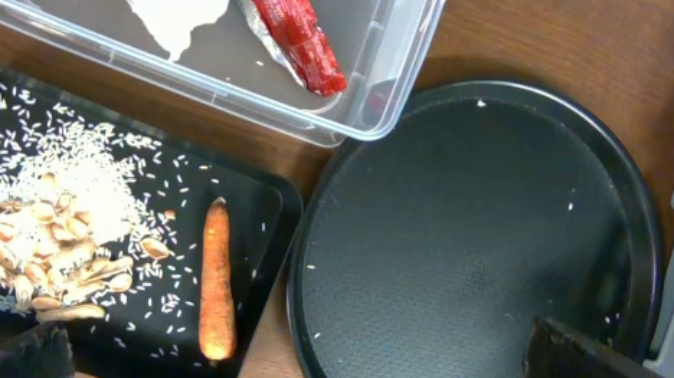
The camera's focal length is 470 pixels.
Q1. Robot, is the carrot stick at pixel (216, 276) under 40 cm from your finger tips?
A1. yes

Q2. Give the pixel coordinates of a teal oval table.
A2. I can't tell, because I don't see any teal oval table.

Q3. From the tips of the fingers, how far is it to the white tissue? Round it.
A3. The gap between the jaw tips and the white tissue is about 31 cm.

